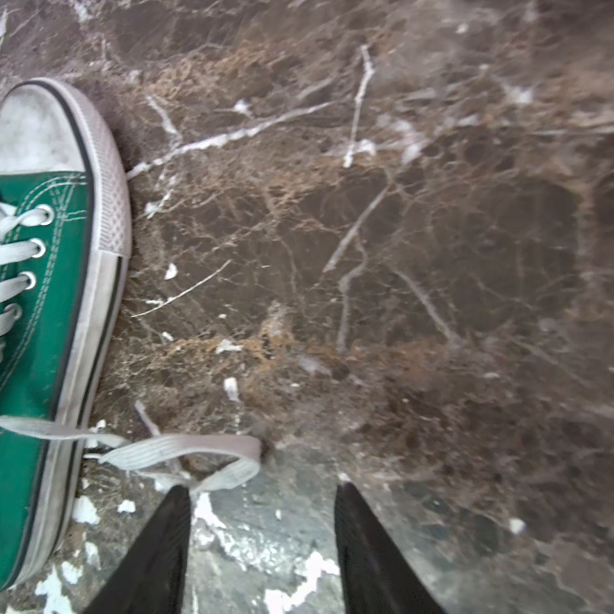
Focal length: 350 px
Operator: Which half of the picture (left or right) would you mask so that the sneaker disappears?
Robot: left
Operator: If you read the image row by row starting at the top edge, which of the sneaker or the scuffed white toe cap located at (x=33, y=144) comes up first?
Robot: the scuffed white toe cap
